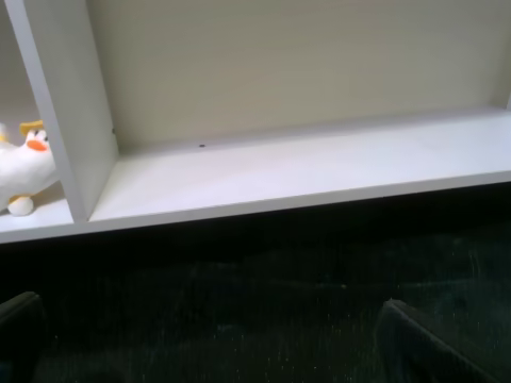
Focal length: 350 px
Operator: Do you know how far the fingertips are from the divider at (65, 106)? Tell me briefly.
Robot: Estimated at 10.0 in.
